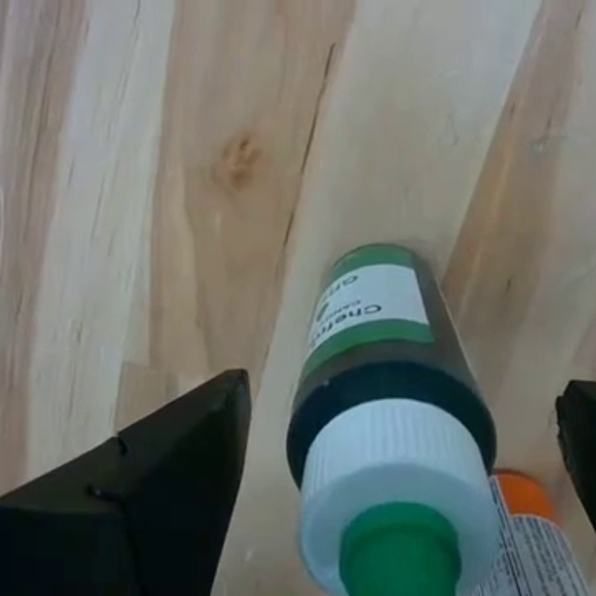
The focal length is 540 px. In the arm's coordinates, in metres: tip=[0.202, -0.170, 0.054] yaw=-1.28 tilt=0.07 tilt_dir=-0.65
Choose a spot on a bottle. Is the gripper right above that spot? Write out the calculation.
Bottle: pixel (391, 436)
Going straight down, the gripper lands at: (410, 396)
Gap right in the image ≈ -0.009 m
Gap up in the image ≈ 0.013 m (as if seen from straight overhead; perspective puts the point's pixel below the landing spot)
Image right, in the arm's axes = (cos(yaw), sin(yaw)) = (cos(-1.28), sin(-1.28)) = (0.287, -0.958)
Image up, in the arm's axes = (-sin(yaw), cos(yaw)) = (0.958, 0.287)
Move = gap right * image right + gap up * image up = -0.009 * (0.287, -0.958) + 0.013 * (0.958, 0.287) = (0.010, 0.012) m
Target = tip + move = (0.202, -0.170) + (0.010, 0.012) = (0.212, -0.158) m
Length of the move = sqrt(0.010^2 + 0.012^2) = 0.016 m
Lined up (within 0.02 m)? 0.016 < 0.02, so yes
